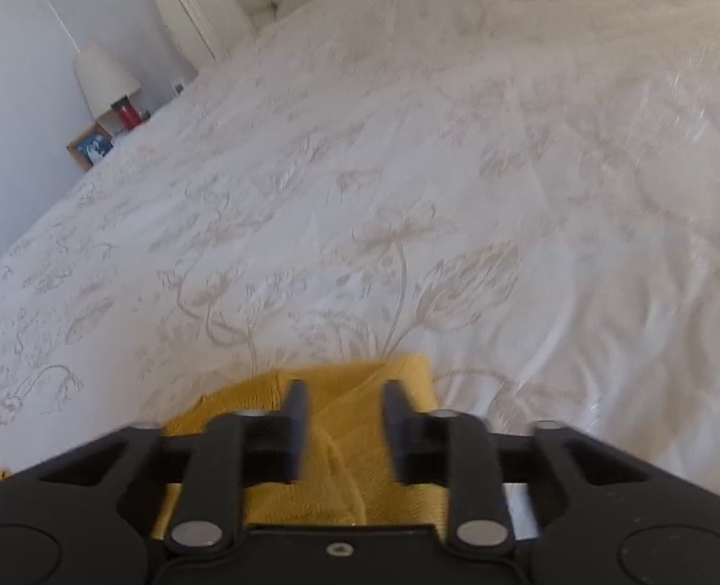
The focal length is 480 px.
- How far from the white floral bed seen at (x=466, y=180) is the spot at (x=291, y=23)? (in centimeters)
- 78.4 centimetres.
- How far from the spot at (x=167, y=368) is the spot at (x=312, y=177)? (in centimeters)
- 19.9 centimetres.
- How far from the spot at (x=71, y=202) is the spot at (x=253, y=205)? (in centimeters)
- 56.8 centimetres.
